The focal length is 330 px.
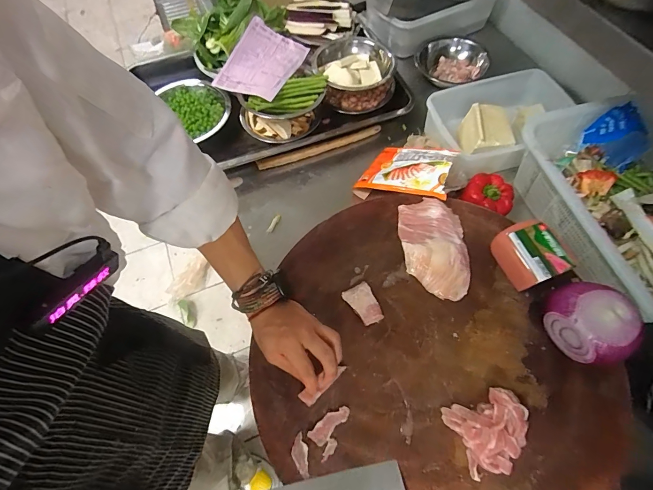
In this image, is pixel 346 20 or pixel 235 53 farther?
pixel 346 20

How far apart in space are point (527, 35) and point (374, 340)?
2.888 ft

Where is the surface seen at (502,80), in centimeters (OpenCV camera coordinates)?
(36.0, -33.5, 67.9)

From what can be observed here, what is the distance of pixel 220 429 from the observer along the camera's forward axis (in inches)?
43.73

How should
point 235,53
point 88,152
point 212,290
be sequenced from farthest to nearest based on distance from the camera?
point 212,290, point 235,53, point 88,152

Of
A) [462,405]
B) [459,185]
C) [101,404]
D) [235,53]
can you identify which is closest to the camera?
[101,404]

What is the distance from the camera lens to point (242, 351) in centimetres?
125.8

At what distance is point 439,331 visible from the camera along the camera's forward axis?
0.463 m

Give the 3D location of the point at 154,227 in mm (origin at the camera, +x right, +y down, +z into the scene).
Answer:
(-195, -20, 377)

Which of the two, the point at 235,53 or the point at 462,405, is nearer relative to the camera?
the point at 462,405

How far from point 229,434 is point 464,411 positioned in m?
0.874

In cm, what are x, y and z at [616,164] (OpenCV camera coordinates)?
(52.3, -14.4, 60.0)

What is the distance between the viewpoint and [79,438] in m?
0.340

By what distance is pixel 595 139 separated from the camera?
1.764 ft

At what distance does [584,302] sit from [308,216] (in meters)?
0.454

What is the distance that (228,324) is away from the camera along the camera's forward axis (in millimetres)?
1299

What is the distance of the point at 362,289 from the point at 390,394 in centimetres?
14.4

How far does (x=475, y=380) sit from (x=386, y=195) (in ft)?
1.057

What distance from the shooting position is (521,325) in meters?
0.456

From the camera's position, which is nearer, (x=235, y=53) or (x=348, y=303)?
(x=348, y=303)

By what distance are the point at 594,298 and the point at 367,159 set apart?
0.461 metres

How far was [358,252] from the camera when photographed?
0.520m

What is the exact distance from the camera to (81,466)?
1.138 ft
